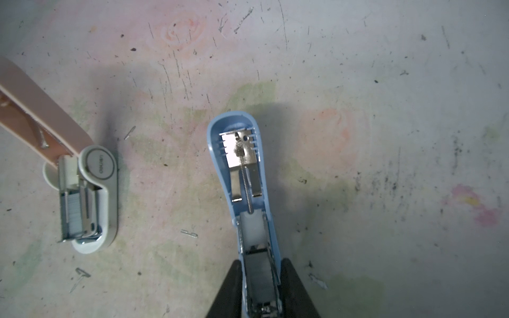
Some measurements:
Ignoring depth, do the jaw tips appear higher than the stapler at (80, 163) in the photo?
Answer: no
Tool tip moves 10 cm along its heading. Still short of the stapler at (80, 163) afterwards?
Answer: no
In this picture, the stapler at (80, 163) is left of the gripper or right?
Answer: left
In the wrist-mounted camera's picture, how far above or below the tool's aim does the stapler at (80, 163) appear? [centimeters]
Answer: 3.7 cm up
